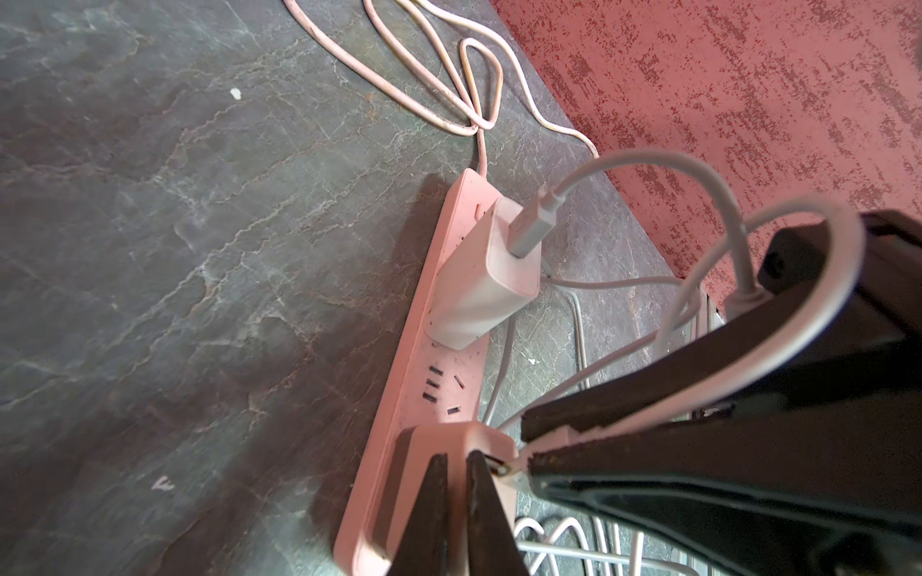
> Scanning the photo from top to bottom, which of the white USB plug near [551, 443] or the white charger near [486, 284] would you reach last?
the white USB plug
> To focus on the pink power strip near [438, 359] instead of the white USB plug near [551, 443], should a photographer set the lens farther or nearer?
farther
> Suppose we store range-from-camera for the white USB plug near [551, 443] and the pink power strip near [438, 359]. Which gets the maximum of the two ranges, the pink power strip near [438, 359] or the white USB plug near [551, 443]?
the pink power strip
